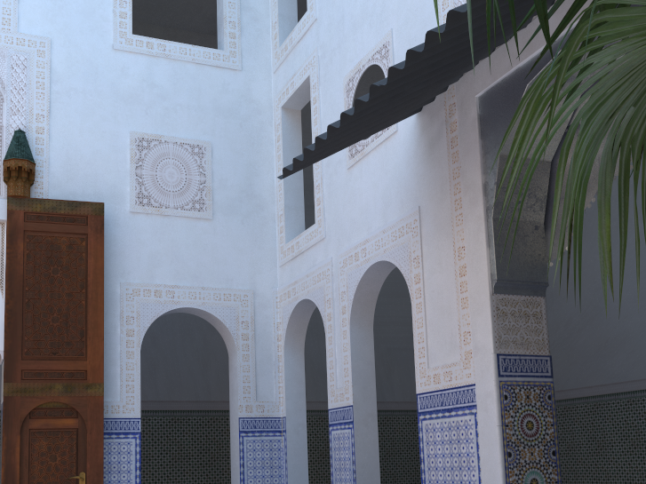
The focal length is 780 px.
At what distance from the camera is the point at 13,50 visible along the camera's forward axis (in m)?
5.01

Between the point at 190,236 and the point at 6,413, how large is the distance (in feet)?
5.38

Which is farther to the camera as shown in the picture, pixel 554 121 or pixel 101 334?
pixel 101 334

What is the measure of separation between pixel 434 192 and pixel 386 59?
2.94 feet

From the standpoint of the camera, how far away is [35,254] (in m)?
4.63

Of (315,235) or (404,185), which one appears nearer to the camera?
(404,185)

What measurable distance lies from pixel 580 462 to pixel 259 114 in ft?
14.1

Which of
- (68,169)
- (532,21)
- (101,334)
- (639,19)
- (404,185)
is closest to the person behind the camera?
(639,19)

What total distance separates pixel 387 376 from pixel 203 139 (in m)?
3.76

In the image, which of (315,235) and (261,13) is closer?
(315,235)

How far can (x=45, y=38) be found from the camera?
16.8ft

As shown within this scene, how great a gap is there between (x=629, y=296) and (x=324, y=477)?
10.7ft

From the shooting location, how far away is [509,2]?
1.99 metres

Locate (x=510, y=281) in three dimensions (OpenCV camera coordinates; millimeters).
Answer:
(762, 164, 3237)

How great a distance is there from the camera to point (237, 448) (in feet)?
16.2

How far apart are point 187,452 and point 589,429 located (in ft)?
12.1

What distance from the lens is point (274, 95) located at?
5718mm

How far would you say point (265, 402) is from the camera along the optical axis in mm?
5075

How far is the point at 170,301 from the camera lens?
499cm

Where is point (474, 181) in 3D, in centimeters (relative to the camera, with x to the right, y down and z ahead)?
(64, -25, 339)

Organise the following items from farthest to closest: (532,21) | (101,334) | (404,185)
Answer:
(101,334) → (404,185) → (532,21)

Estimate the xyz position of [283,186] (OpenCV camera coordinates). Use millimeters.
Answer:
(-276, -375, 5410)

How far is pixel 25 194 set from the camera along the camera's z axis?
4.70 metres
